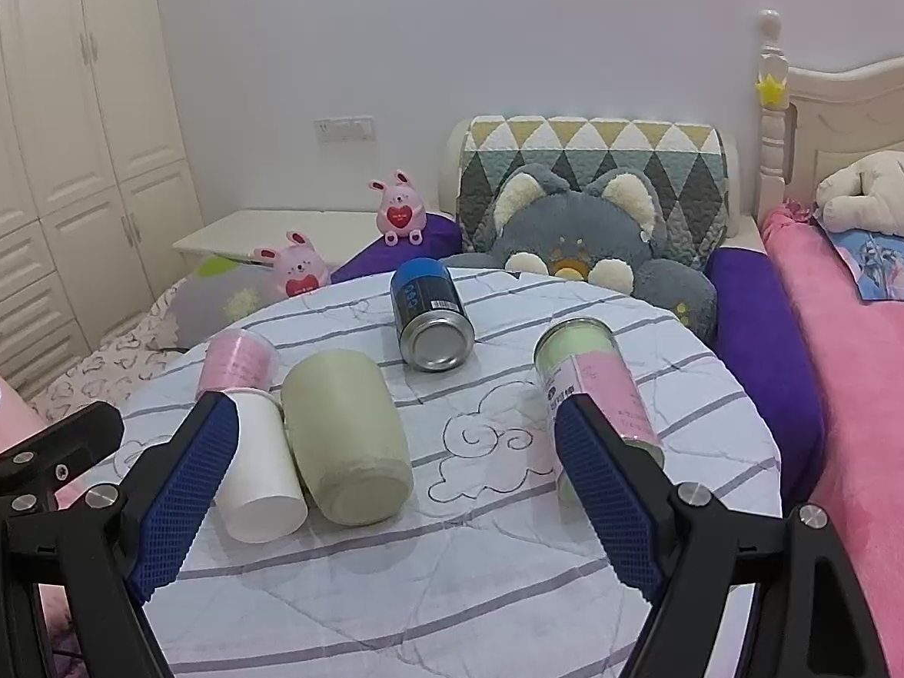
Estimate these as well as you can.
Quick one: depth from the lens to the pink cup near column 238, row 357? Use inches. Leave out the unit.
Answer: 15
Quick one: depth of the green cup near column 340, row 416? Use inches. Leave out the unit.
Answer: 11
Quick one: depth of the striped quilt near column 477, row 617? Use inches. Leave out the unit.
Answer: 8
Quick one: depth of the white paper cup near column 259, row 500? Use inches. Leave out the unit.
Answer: 9
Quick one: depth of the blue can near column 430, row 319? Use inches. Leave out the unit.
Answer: 15
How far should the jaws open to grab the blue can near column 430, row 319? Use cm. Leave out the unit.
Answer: 6
